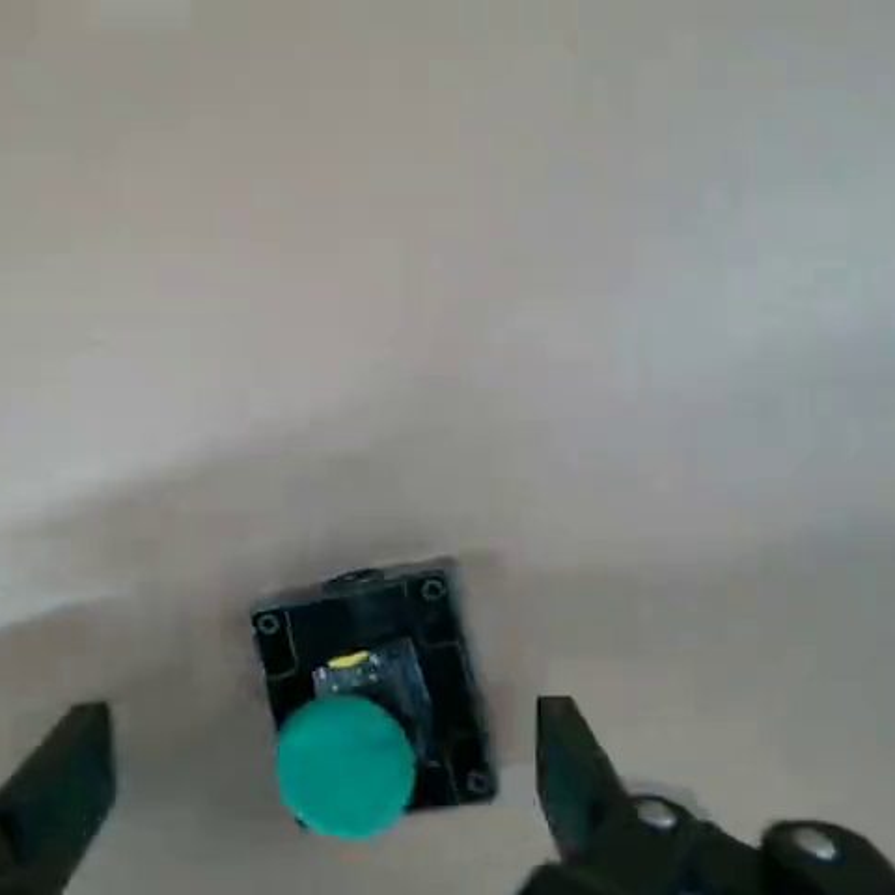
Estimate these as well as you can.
the button at [364, 718] sideways correction:
6 mm right
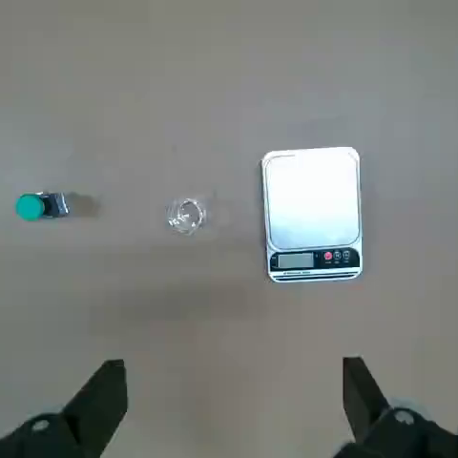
the white electronic scale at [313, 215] sideways correction:
91 mm right
